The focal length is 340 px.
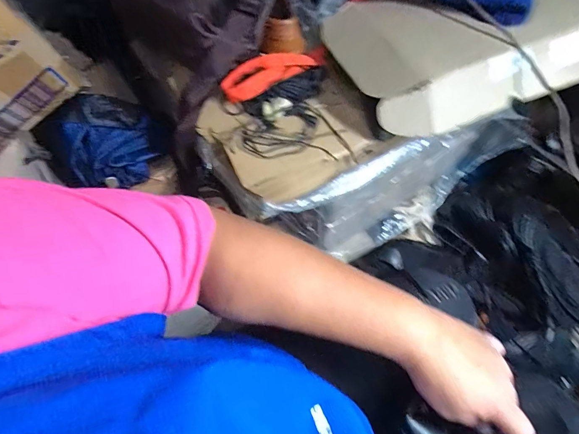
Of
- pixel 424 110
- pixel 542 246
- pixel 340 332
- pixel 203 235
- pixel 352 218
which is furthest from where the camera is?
pixel 542 246

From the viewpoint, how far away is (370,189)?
0.522m

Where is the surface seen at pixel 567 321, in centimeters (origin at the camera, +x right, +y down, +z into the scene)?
(59.5, 22.4, 71.9)

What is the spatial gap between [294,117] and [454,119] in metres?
0.214

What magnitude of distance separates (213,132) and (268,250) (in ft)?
0.874

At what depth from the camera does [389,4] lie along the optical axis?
0.470 meters

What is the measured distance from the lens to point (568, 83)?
1.517 ft

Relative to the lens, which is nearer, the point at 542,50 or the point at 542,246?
the point at 542,50

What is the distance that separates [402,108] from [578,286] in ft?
1.900

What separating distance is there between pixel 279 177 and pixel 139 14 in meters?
0.404

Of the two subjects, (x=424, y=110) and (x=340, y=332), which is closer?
(x=340, y=332)

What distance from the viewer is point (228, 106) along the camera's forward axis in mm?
484

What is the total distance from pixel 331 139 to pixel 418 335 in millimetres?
288

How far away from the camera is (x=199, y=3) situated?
54.1cm

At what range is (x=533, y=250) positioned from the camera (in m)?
0.643

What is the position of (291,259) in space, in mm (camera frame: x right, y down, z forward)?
(2, 35, 276)

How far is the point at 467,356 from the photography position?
0.270 metres

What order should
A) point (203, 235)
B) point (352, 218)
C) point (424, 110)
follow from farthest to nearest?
point (352, 218) → point (424, 110) → point (203, 235)

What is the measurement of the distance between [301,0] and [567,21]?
1.213 ft

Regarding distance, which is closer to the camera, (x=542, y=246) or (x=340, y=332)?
(x=340, y=332)

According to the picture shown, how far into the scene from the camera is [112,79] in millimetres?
604

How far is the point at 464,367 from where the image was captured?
0.860 feet

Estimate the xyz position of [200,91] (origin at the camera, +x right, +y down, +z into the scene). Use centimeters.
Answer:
(-12.9, -18.2, 48.4)
